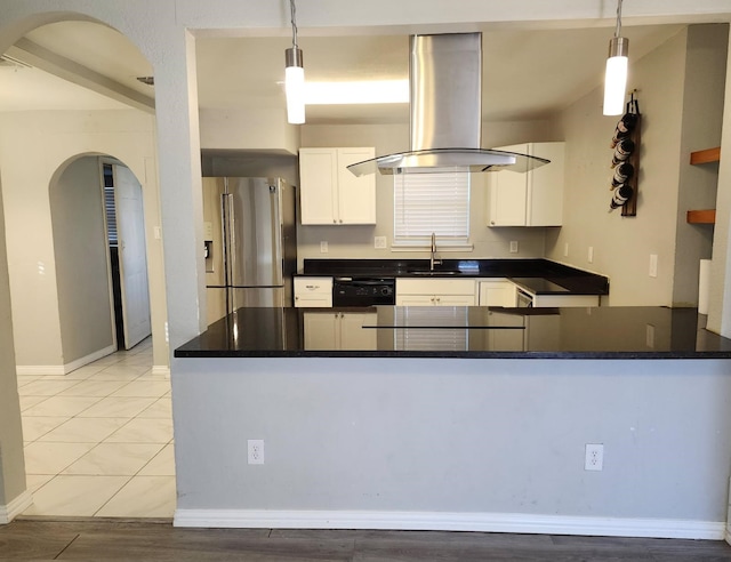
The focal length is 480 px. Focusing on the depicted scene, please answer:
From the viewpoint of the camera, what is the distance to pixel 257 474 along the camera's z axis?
7.06 feet

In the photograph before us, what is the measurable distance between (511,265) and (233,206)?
9.24 ft

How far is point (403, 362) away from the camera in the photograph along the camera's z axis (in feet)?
6.74

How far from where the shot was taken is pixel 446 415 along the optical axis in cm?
208

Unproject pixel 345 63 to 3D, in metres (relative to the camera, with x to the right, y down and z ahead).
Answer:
(-0.13, -1.38, 3.08)

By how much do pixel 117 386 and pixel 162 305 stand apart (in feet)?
2.57

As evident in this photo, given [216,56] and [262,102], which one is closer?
[216,56]

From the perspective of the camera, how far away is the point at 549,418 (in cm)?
205

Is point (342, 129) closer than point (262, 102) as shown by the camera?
No

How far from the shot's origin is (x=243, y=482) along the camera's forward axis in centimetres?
216

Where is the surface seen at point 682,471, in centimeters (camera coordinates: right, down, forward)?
(134, 80, 205)

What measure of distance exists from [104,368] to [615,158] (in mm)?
4753

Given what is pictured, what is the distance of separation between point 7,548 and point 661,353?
9.21 ft

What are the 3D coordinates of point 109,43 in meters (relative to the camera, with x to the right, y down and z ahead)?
(-1.42, -1.31, 2.67)

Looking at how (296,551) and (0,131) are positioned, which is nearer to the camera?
(296,551)

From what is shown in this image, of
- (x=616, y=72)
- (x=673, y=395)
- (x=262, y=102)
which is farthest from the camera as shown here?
(x=262, y=102)

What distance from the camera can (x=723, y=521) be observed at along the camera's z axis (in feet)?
6.74

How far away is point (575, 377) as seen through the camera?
6.62 ft

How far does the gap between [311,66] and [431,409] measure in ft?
7.54

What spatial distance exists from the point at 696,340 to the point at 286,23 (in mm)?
2130

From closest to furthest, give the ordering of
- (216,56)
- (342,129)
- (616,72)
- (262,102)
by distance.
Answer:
(616,72) < (216,56) < (262,102) < (342,129)

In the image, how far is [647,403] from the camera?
6.61 feet

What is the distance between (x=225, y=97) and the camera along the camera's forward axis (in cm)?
378
